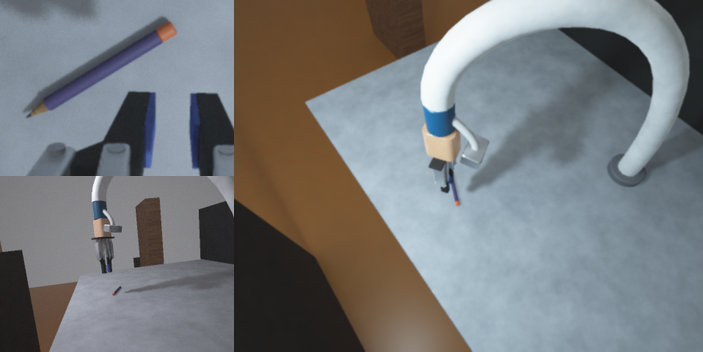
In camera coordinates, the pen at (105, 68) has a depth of 0.22 metres.
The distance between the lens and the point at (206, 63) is 0.22 metres.
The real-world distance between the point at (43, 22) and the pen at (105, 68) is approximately 0.05 metres.
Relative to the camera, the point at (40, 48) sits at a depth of 0.23 metres.
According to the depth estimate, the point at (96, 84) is 0.23 metres from the camera.
